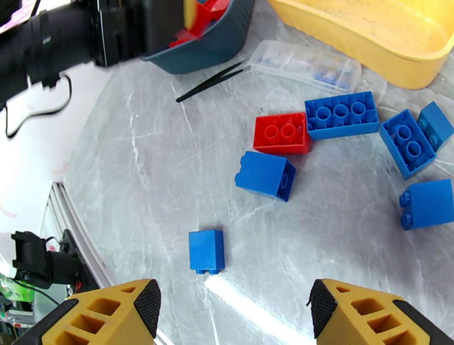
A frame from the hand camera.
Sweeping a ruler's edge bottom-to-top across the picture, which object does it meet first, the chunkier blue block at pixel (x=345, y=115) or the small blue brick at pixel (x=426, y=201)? the small blue brick
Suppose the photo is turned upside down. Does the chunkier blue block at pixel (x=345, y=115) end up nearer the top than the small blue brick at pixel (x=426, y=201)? no
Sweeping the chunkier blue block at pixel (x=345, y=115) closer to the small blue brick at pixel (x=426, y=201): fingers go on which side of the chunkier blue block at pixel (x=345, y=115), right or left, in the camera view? left
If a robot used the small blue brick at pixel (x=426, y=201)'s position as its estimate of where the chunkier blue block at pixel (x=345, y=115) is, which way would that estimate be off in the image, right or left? right
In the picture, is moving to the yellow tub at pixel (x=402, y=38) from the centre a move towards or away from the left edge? away from
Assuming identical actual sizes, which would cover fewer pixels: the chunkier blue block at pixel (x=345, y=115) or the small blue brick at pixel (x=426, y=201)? the chunkier blue block
